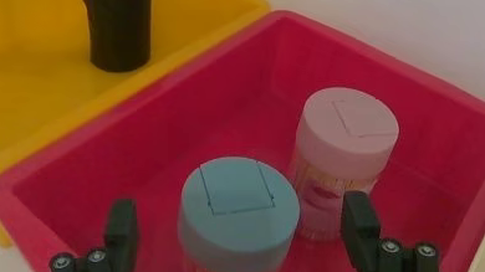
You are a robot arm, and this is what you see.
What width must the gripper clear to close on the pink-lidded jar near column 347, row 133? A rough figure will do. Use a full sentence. The true width of the pink-lidded jar near column 347, row 133 is 43 millimeters.
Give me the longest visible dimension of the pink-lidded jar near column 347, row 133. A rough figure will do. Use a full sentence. Based on the photo, the length of the pink-lidded jar near column 347, row 133 is estimated at 89 millimeters.
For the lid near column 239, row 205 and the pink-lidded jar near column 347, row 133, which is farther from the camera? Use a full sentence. From the camera's viewpoint, the farther of the lid near column 239, row 205 and the pink-lidded jar near column 347, row 133 is the pink-lidded jar.
